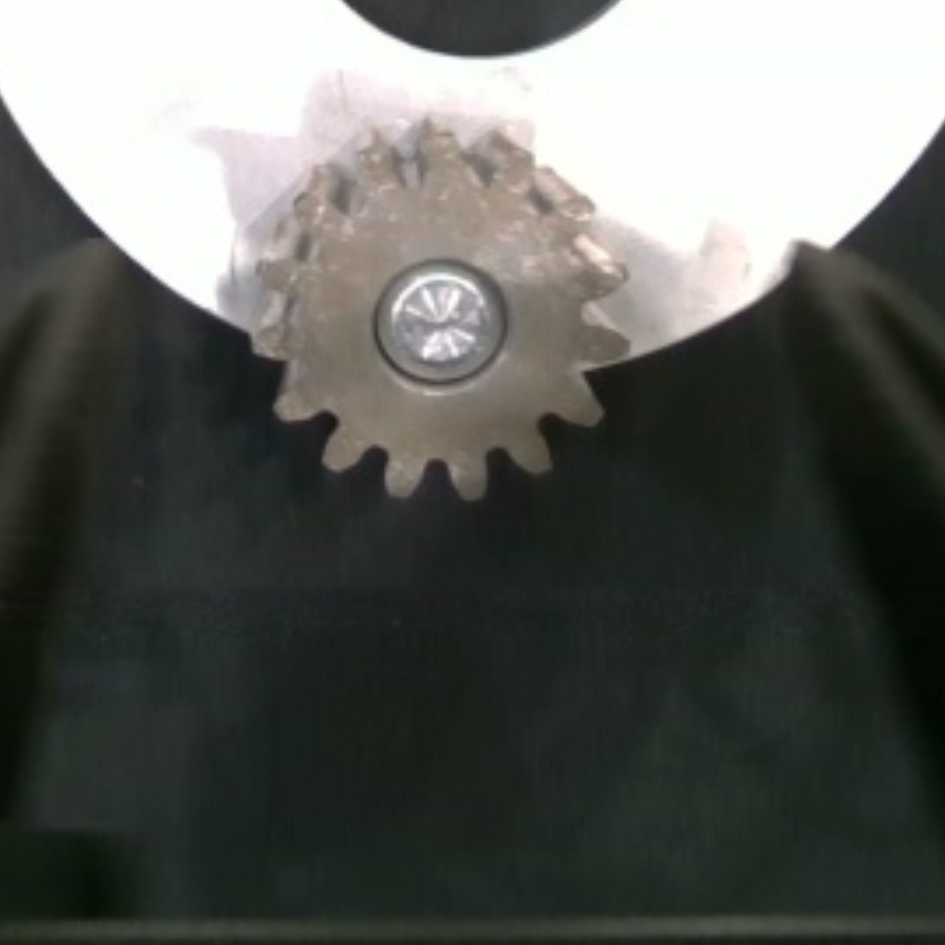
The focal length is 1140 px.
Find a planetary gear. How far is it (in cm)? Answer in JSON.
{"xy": [435, 348], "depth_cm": 12.1}
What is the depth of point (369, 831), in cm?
18.6
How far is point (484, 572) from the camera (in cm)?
17.3
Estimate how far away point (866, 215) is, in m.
0.16
